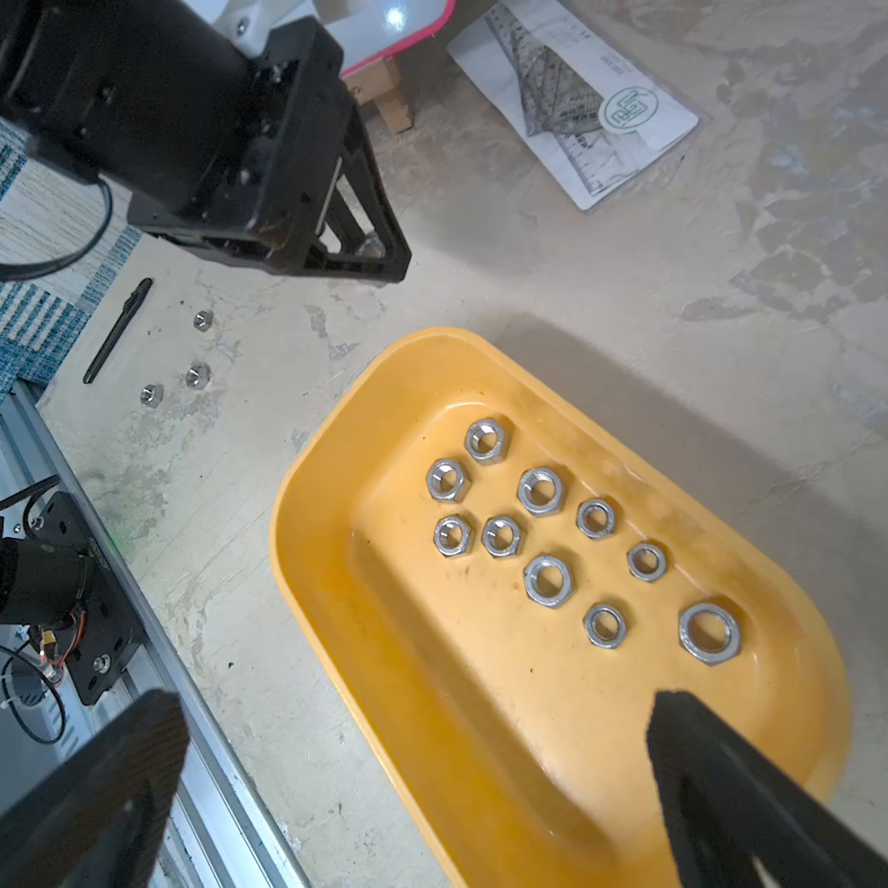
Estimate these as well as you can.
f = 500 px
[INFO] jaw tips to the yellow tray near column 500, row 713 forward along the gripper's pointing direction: 11 cm
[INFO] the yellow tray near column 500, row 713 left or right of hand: right
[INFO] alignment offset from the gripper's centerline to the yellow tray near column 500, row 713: right by 4 cm and down by 15 cm
